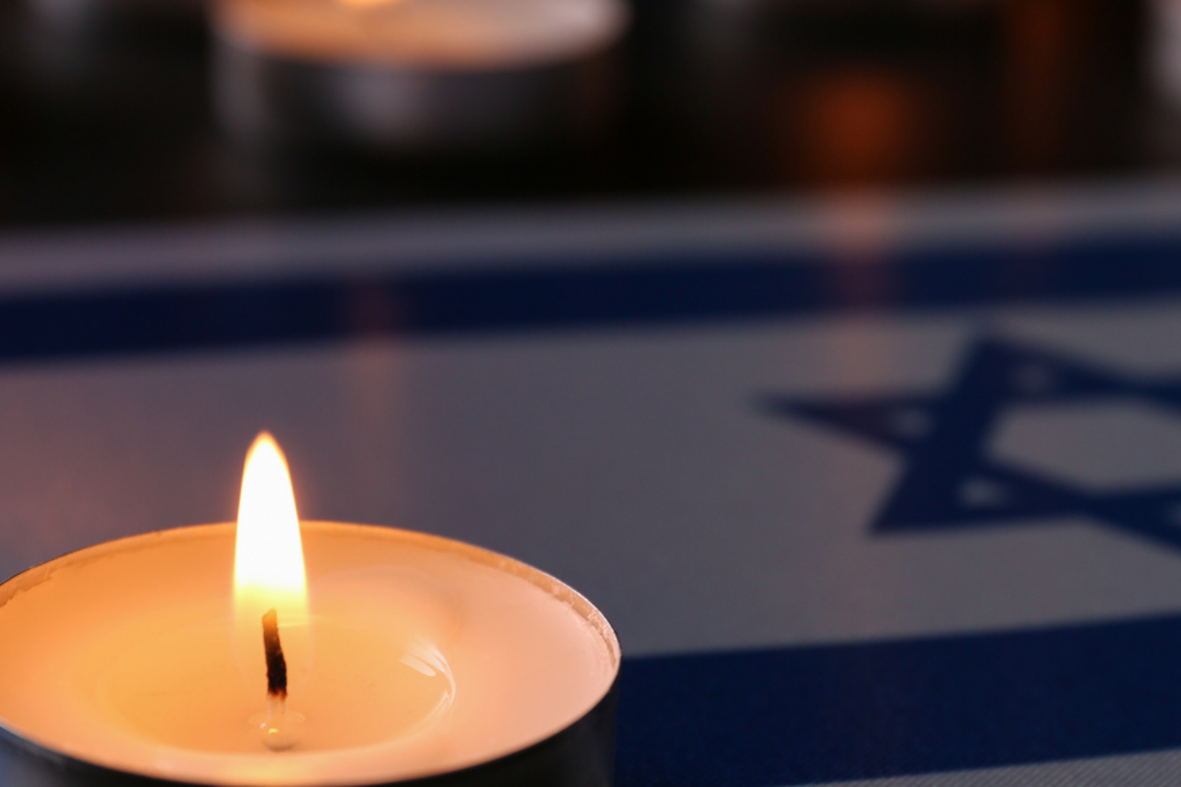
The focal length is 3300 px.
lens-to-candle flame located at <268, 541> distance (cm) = 19.6
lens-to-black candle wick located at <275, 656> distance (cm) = 19.2
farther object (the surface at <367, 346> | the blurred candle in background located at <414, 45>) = blurred candle in background located at <414, 45>
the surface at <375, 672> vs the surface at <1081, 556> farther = surface at <1081, 556>
